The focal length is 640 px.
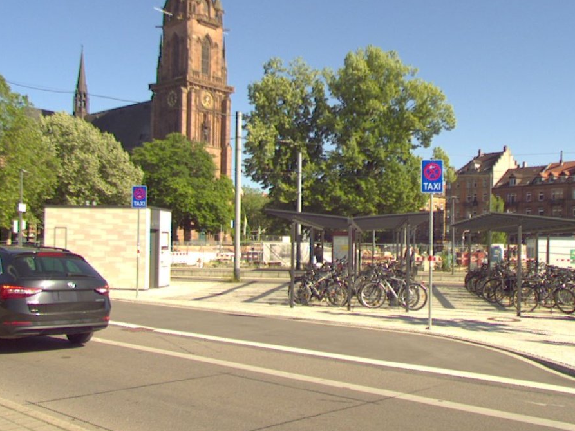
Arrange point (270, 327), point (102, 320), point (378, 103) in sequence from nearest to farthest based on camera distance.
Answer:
point (102, 320), point (270, 327), point (378, 103)

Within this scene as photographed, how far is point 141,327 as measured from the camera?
12758 mm

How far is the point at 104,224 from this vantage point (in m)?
22.4

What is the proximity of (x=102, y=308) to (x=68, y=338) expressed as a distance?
1257 mm

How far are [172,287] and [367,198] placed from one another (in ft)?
119

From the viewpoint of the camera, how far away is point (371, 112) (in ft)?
203

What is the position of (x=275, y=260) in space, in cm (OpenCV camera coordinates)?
(-89, 328, 4807)

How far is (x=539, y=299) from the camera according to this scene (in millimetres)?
16489

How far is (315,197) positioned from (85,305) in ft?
166

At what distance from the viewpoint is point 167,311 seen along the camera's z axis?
15.8 m

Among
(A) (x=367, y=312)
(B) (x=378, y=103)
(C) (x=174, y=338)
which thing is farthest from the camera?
(B) (x=378, y=103)

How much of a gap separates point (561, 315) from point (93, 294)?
1224 cm

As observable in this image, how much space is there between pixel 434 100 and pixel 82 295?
5434 centimetres

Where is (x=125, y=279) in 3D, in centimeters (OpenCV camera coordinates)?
(-556, 215, 2224)

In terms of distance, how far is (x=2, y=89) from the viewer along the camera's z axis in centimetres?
6647

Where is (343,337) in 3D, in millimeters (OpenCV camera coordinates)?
(989, 2080, 11208)

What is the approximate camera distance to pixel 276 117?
64.7 meters

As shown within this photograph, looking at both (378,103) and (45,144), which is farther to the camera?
(45,144)

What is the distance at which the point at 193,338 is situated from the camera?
37.3 feet

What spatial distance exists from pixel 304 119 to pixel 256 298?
51157mm

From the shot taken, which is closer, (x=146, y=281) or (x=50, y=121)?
(x=146, y=281)

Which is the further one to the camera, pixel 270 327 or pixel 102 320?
pixel 270 327

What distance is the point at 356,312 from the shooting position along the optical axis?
54.1 ft
